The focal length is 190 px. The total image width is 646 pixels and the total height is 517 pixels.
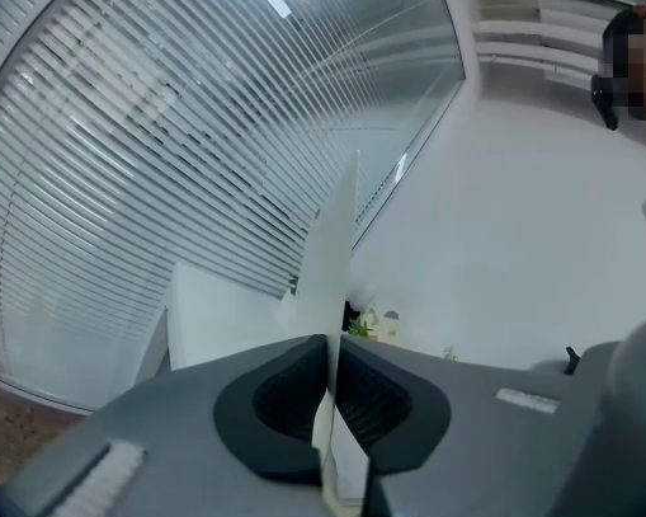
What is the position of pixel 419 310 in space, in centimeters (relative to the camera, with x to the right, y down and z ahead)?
(41.3, 23.1, 76.5)

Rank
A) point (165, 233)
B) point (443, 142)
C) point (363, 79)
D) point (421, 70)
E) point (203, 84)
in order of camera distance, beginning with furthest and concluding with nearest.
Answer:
point (443, 142) → point (421, 70) → point (363, 79) → point (165, 233) → point (203, 84)

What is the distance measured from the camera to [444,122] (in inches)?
29.58

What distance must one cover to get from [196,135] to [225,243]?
253 mm

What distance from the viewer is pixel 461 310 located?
670 millimetres

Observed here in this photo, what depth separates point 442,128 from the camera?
0.761m

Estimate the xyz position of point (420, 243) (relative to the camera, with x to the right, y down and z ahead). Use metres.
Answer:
(0.471, -0.068, 0.856)

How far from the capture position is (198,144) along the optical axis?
30.4cm

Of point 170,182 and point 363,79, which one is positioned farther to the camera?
point 363,79

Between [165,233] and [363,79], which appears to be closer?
[165,233]

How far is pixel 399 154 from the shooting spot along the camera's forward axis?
716 millimetres

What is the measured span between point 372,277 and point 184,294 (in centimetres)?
78.9

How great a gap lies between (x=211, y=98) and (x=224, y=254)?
35.4 centimetres

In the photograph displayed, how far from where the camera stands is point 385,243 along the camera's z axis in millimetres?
866

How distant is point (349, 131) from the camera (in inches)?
20.15

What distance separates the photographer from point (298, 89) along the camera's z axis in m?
0.359

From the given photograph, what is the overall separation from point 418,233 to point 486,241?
1.058 feet

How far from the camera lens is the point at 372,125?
551mm

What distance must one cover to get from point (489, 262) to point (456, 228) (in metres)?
0.219

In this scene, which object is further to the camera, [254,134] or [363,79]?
[363,79]

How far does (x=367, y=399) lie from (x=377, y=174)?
0.748 m

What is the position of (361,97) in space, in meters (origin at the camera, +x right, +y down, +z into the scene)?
(0.117, -0.500, 0.467)

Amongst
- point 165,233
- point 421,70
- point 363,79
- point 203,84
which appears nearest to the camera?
point 203,84
